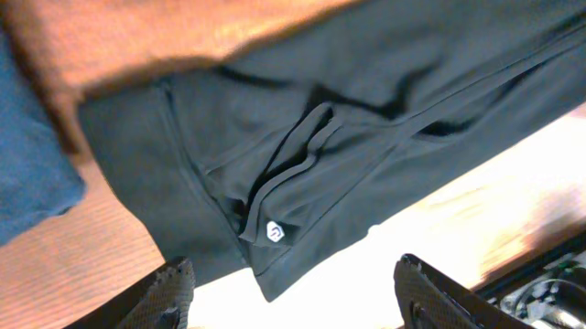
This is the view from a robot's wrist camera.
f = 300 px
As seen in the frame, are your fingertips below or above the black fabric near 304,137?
Below

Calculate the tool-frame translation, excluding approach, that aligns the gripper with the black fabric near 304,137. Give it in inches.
0.3 inches to the right; 0.9 inches down

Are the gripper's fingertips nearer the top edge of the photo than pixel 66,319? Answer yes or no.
Yes

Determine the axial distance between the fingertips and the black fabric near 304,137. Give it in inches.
About 7.0 inches

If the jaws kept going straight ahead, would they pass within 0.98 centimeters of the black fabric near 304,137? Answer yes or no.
No

